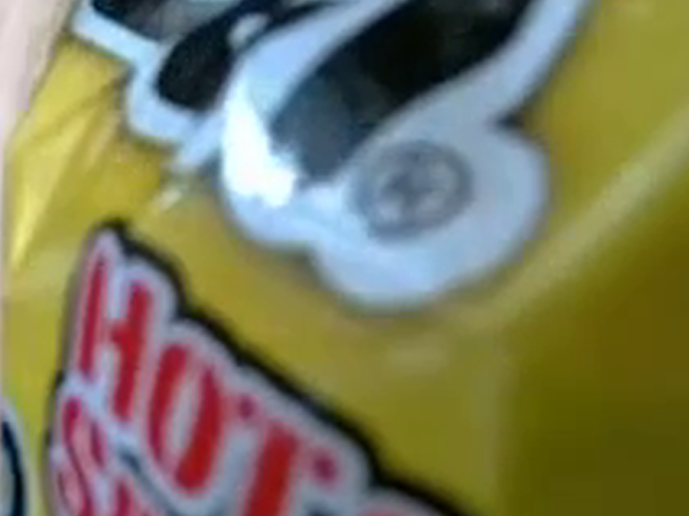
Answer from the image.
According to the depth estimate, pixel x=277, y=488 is 5.4 centimetres from the camera.
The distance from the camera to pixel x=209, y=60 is 6.5 centimetres.
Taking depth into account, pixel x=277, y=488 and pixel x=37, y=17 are 28.7 centimetres apart.
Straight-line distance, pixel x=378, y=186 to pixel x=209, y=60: 1.6 centimetres.
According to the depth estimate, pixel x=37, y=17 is 31.3 centimetres from the camera.
